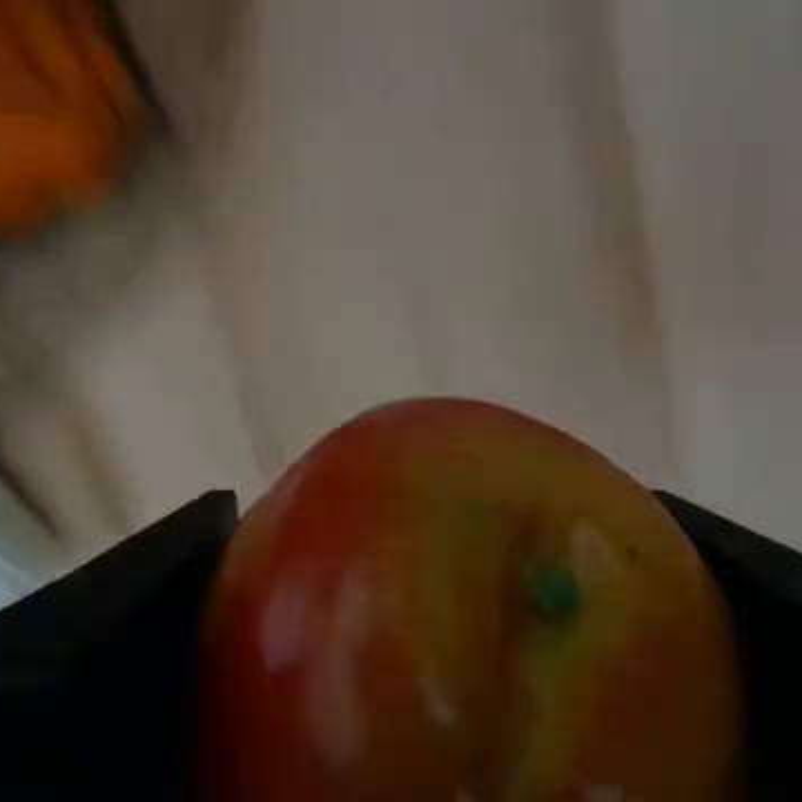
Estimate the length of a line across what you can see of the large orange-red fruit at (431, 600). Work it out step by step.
Real size ≈ 5.6 cm
Endpoints: (212, 600), (720, 600)
Size in the image = 720 - 212 = 508 px
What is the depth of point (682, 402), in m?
0.205
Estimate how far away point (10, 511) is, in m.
0.300
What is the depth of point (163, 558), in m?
0.081
